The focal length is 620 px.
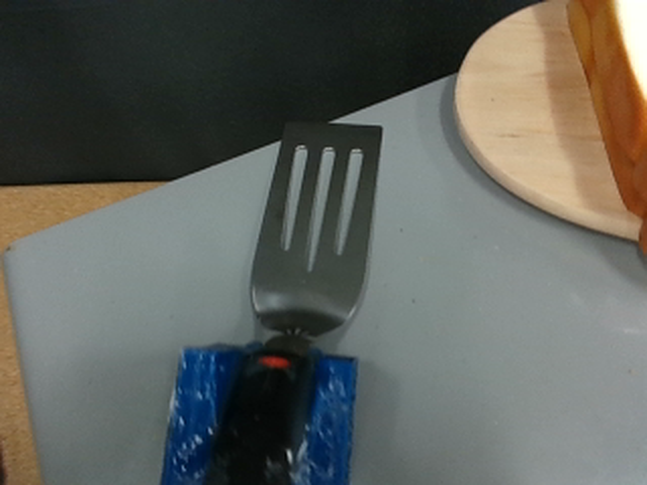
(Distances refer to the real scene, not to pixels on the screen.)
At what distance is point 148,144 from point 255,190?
0.298 metres

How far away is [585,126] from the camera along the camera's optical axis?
234 mm

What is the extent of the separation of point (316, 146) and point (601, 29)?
0.115 meters

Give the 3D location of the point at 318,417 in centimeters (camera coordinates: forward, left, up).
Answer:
(16.4, 0.4, -4.7)

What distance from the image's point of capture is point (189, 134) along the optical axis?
50.5cm

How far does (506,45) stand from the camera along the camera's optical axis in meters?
0.256

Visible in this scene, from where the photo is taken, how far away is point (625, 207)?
0.711ft

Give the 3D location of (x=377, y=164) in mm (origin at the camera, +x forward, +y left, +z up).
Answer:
(252, -18, 31)

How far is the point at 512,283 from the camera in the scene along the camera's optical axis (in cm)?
22.5

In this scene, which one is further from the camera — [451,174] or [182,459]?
[451,174]

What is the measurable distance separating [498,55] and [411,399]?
0.468 ft

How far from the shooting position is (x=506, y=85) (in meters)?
0.247

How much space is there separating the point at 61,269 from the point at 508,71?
193mm

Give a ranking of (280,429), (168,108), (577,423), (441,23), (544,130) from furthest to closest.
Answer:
(168,108) > (441,23) > (544,130) > (577,423) > (280,429)

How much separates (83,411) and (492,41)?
0.213 meters

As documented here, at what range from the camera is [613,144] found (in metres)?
0.217

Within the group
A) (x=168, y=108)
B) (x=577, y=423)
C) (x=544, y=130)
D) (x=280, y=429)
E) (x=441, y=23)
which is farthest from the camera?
(x=168, y=108)

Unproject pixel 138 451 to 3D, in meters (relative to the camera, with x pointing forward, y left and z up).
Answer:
(0.209, 0.066, -0.071)

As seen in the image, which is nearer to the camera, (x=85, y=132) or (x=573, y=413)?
(x=573, y=413)

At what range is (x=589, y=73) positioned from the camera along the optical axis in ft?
0.783

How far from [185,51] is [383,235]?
10.32 inches

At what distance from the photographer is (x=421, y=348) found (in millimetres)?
217

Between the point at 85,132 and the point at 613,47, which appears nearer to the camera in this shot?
the point at 613,47
